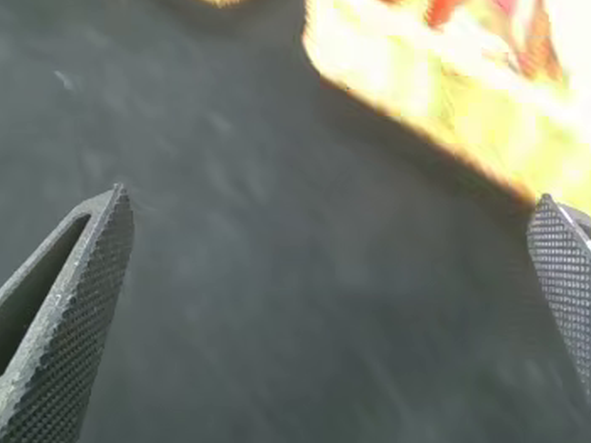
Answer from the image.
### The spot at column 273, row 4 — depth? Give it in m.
about 0.380 m

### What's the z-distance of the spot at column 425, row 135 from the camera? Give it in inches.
about 12.7 in

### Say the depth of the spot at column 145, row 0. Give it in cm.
about 39.2 cm

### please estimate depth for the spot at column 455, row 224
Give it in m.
about 0.295 m

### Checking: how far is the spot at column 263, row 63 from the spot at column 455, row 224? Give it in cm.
about 16.2 cm

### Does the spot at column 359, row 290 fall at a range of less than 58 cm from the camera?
yes

